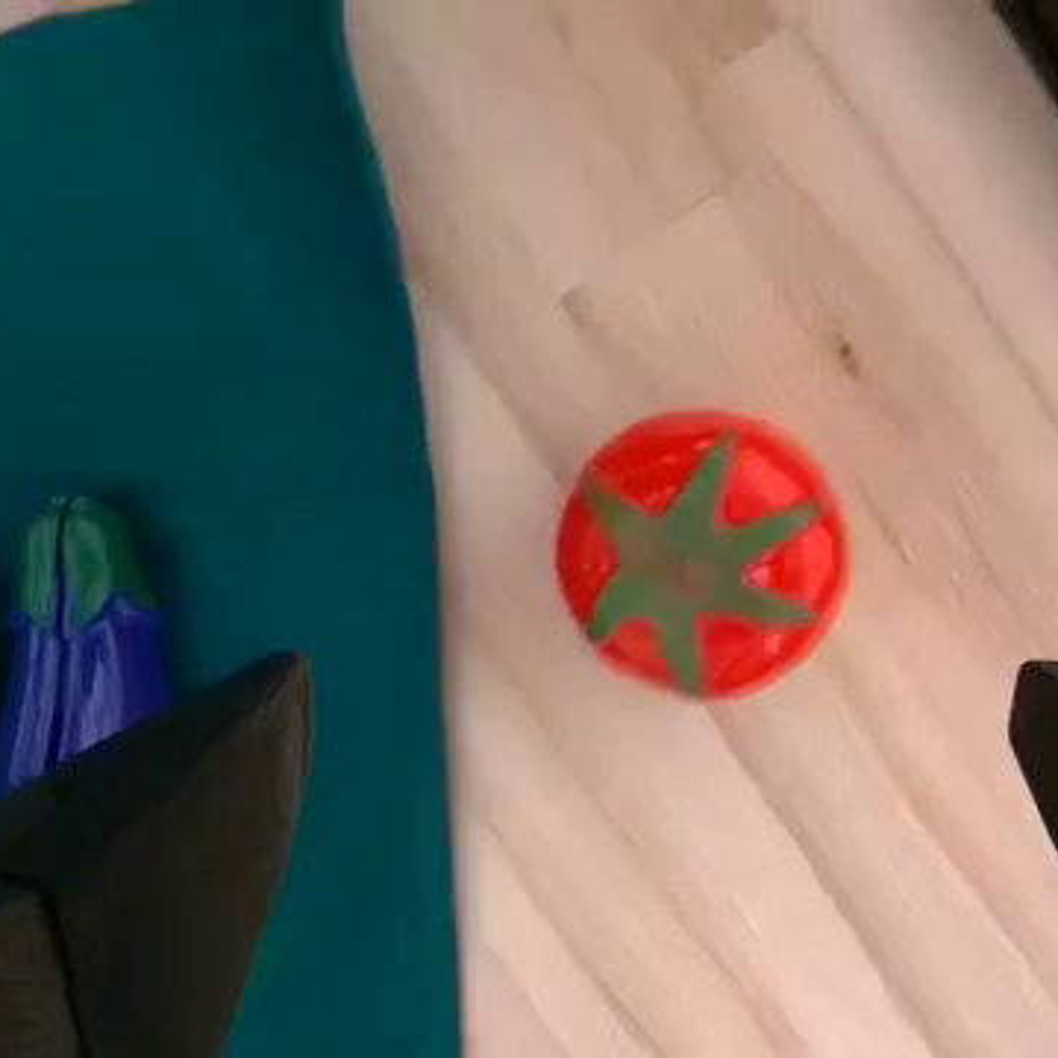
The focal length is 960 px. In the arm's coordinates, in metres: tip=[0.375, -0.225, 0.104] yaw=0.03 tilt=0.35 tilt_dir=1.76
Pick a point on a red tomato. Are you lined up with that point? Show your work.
Red tomato: pixel (703, 553)
Spot straight below the gripper: (644, 640)
Error right in the picture ≈ 0.010 m
Error up in the picture ≈ 0.016 m
Picture right, in the arm's axes = (cos(yaw), sin(yaw)) = (cos(0.03), sin(0.03)) = (1.000, 0.030)
Picture up, in the arm's axes = (-sin(yaw), cos(yaw)) = (-0.030, 1.000)
Move = error right × picture right + error up × picture up = 0.010 × (1.000, 0.030) + 0.016 × (-0.030, 1.000) = (0.010, 0.016) m
Target = tip + move = (0.375, -0.225) + (0.010, 0.016) = (0.385, -0.209) m
Distance to move = √(0.010² + 0.016²) = 0.019 m
Lined up (within 0.02 m)? 0.019 < 0.02, so yes
